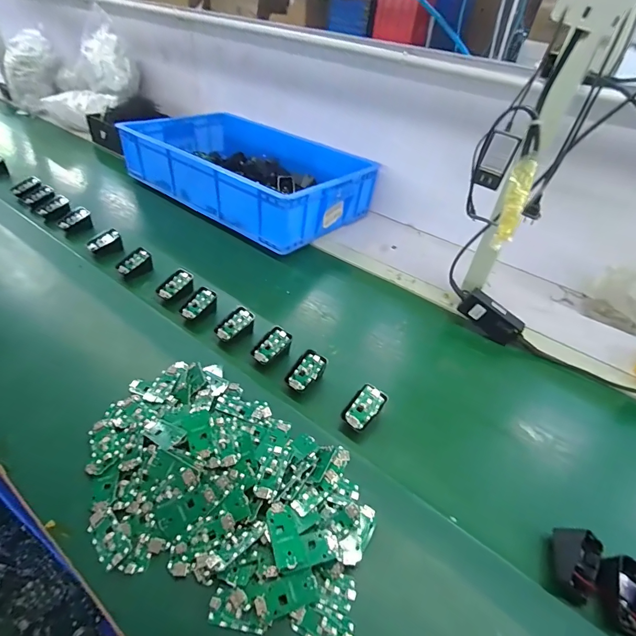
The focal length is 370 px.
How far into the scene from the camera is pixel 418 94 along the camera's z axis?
1.106 m

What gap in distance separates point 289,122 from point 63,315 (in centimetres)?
98.5

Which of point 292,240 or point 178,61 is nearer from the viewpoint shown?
point 292,240

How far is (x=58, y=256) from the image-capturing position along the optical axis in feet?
2.490

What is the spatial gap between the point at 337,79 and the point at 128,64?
0.770 m

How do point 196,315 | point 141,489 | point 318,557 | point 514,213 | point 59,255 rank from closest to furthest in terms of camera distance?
point 514,213 → point 318,557 → point 141,489 → point 196,315 → point 59,255

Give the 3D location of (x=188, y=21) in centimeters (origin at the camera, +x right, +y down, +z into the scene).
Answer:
(-43.7, -99.9, 125.1)

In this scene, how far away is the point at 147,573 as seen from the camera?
39.2cm

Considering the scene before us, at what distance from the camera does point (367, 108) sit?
3.948ft

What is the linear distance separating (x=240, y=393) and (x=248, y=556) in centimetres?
21.0

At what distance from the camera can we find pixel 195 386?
0.539m

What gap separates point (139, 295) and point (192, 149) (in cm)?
72.4

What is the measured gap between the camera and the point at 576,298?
0.851 m

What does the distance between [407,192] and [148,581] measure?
47.18 inches

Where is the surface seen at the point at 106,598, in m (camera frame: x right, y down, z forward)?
(-0.215, 0.286, 0.379)

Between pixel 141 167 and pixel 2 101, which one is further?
pixel 2 101

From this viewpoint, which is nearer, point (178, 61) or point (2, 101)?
point (178, 61)

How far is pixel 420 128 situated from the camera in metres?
1.141

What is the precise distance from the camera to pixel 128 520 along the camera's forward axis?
0.420 m

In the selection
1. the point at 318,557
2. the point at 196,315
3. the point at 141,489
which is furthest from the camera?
the point at 196,315

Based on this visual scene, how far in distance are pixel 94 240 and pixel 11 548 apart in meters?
0.609

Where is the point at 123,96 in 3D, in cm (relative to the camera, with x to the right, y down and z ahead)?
(-70.6, -80.4, 135.0)

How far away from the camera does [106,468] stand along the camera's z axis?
0.459 metres
